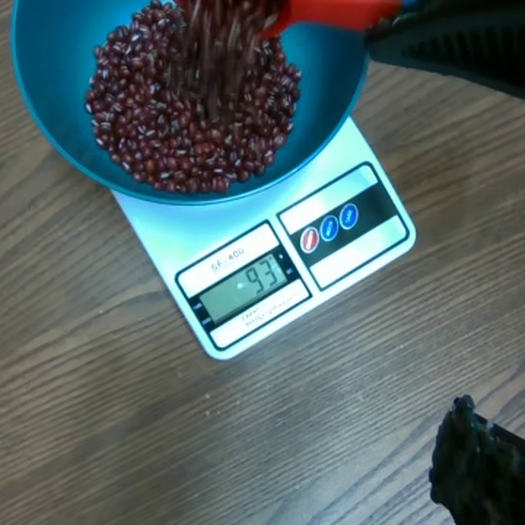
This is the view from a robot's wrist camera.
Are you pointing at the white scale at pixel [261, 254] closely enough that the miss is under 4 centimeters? no
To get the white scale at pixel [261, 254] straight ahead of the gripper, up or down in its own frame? Move down.
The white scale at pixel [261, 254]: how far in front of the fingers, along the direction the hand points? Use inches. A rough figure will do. Approximately 8 inches.
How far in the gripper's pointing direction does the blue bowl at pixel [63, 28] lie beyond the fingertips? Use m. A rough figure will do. About 0.21 meters along the axis.
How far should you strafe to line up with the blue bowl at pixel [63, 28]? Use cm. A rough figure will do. About 8 centimeters left.
